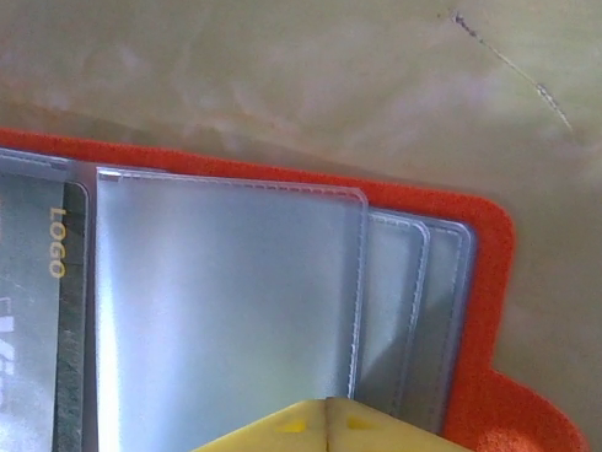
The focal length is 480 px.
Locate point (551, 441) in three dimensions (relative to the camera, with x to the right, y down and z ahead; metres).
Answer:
(0.043, 0.037, 0.080)

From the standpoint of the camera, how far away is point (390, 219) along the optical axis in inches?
3.35

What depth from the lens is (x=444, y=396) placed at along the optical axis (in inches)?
3.34

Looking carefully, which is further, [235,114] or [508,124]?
[235,114]

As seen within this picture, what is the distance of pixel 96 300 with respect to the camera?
10.3 cm

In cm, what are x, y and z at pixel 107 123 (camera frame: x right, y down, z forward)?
(-4.5, -2.4, 11.4)

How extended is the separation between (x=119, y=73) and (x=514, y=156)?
0.09 metres

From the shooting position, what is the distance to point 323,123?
0.09m

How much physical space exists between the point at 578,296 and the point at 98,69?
11.1 cm

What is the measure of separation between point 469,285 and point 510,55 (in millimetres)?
39

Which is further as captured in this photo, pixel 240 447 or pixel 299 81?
pixel 299 81

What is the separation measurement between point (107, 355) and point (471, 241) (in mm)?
79

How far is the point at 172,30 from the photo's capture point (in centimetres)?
10.5

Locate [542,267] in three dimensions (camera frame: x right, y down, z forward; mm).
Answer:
(41, 7, 80)

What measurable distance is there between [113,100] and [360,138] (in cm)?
6.0

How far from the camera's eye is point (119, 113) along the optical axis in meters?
0.11

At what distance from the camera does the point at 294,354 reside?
92mm

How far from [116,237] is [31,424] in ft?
0.16

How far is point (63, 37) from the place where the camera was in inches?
4.59

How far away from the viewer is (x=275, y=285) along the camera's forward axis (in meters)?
0.09
